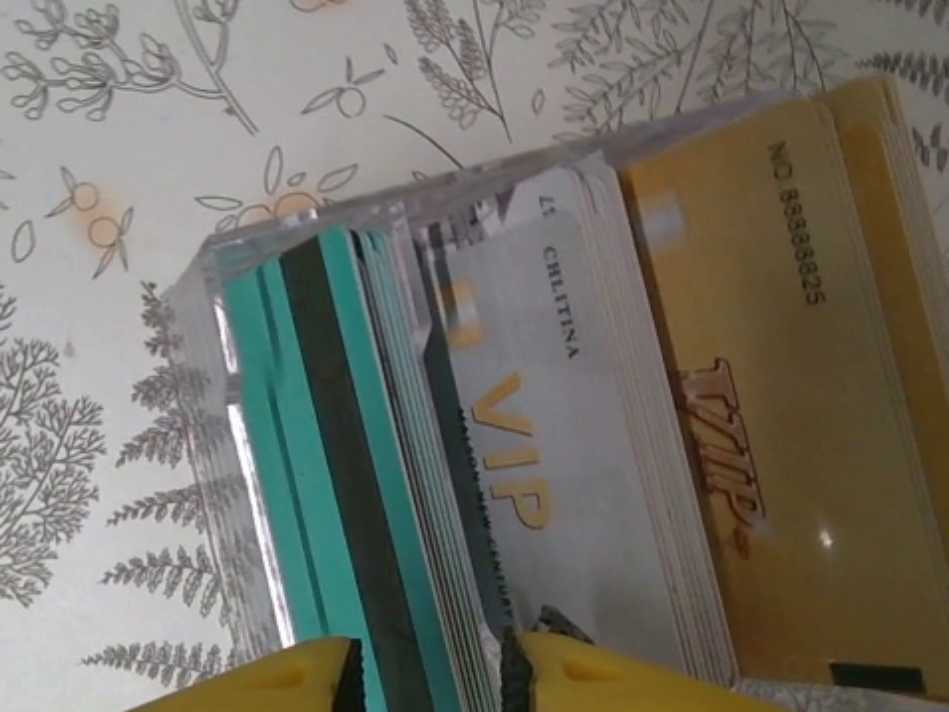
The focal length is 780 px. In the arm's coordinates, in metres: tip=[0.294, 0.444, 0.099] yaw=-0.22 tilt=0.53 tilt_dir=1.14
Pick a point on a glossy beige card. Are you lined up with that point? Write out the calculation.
Glossy beige card: at (832, 575)
Spot straight below the gripper: (409, 611)
Offset right in the picture ≈ 0.064 m
Offset up in the picture ≈ 0.006 m
Picture right, in the arm's axes = (cos(yaw), sin(yaw)) = (cos(-0.22), sin(-0.22)) = (0.976, -0.218)
Picture up, in the arm's axes = (-sin(yaw), cos(yaw)) = (0.218, 0.976)
Move = offset right × picture right + offset up × picture up = 0.064 × (0.976, -0.218) + 0.006 × (0.218, 0.976) = (0.064, -0.008) m
New position = tip + move = (0.294, 0.444) + (0.064, -0.008) = (0.358, 0.436) m
Length of the move = √(0.064² + (-0.008)²) = 0.064 m
Lined up (within 0.02 m)? 0.064 ≥ 0.02, so no
